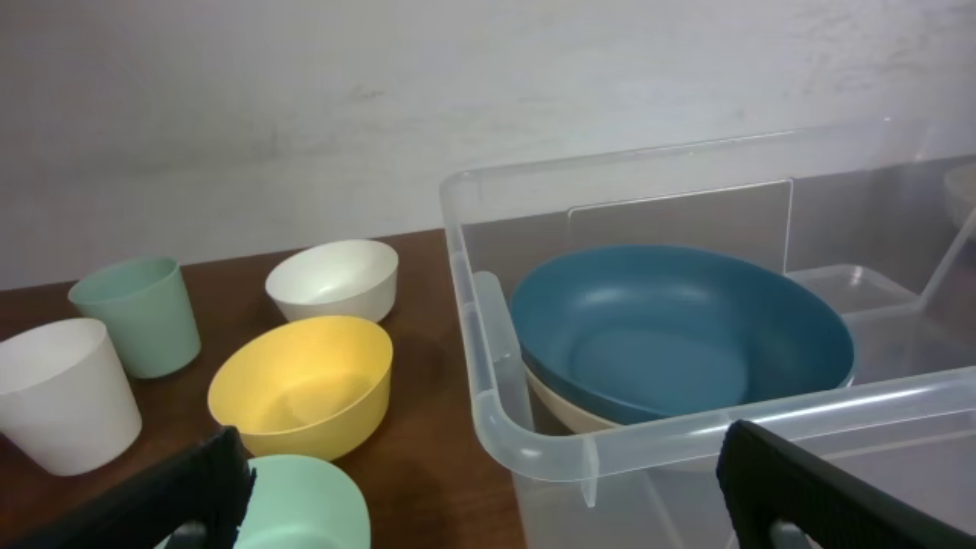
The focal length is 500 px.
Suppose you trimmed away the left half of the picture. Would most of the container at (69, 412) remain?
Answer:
no
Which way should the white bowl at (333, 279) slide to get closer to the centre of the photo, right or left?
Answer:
right
